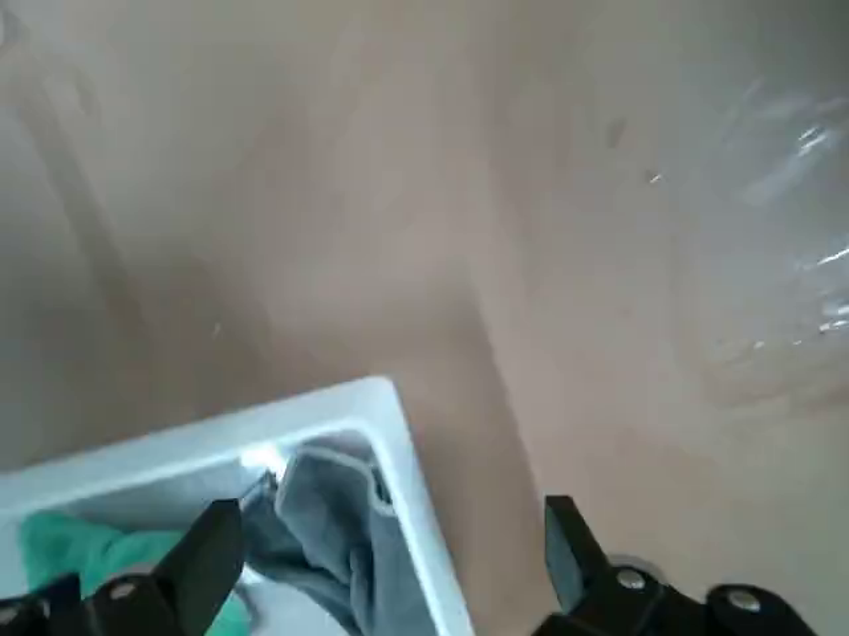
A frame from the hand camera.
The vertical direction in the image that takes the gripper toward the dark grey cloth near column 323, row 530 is down.
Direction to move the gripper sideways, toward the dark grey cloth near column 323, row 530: left.
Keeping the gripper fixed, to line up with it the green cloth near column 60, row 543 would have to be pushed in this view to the right.
